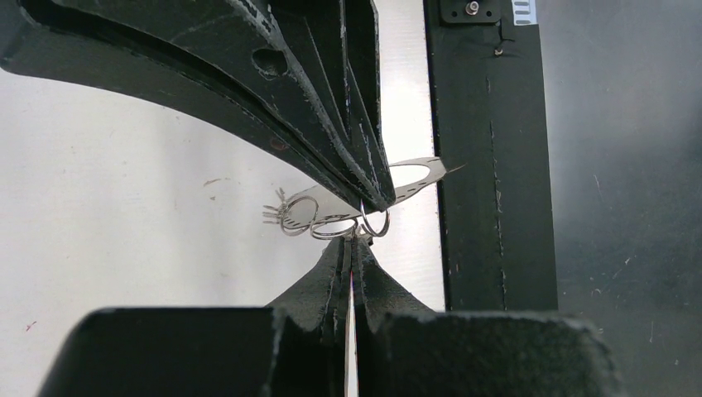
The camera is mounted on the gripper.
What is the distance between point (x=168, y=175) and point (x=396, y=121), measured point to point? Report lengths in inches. 9.4 in
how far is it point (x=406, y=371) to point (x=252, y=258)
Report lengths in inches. 14.0 in
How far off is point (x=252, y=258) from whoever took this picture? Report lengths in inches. 14.5 in
